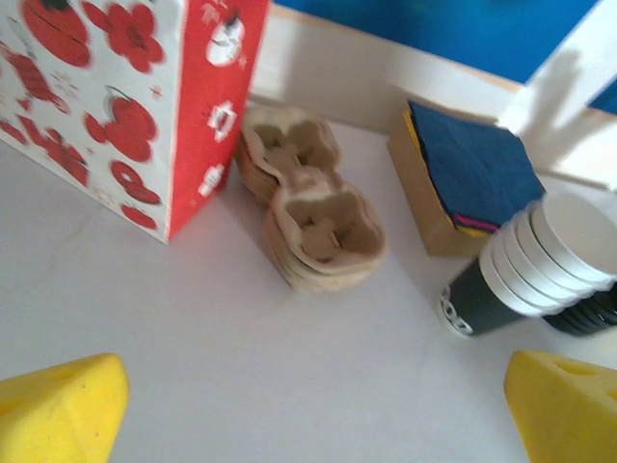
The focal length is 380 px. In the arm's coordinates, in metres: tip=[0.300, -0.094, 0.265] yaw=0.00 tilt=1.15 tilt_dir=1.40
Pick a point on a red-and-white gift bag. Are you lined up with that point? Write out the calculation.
Red-and-white gift bag: pixel (122, 92)
Where the gripper would land if lowered vertically: below the image
Offset right in the image ≈ -0.104 m
Offset up in the image ≈ 0.201 m
Image right, in the arm's axes = (cos(yaw), sin(yaw)) = (cos(0.00), sin(0.00)) = (1.000, 0.000)
Image up, in the arm's axes = (-sin(yaw), cos(yaw)) = (0.000, 1.000)
Move = offset right · image right + offset up · image up = -0.104 · (1.000, 0.000) + 0.201 · (0.000, 1.000) = (-0.104, 0.201) m
Goal = tip + move = (0.300, -0.094) + (-0.104, 0.201) = (0.196, 0.107) m
Length of the move = √((-0.104)² + 0.201²) = 0.226 m
Lined up (within 0.02 m)? 0.226 ≥ 0.02, so no
